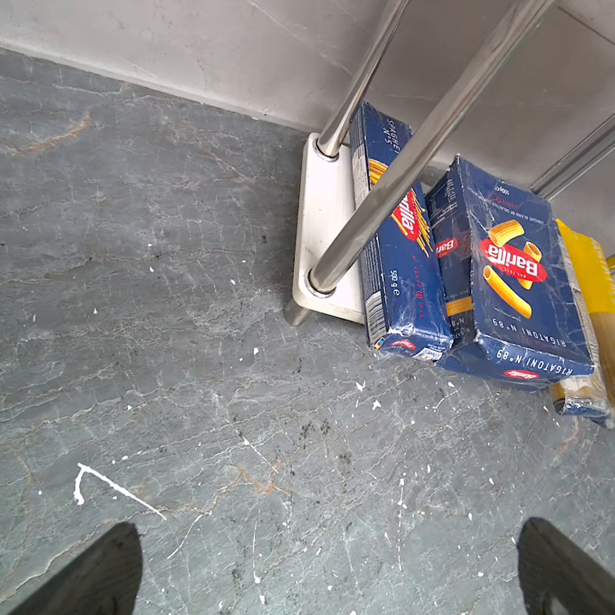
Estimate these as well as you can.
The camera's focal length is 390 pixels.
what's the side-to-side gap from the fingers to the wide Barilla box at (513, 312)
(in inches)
Right 6.7 in

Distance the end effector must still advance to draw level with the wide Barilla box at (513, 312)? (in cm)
25.9 cm

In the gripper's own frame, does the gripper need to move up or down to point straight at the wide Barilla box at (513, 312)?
Down

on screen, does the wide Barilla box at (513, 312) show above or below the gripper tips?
Above

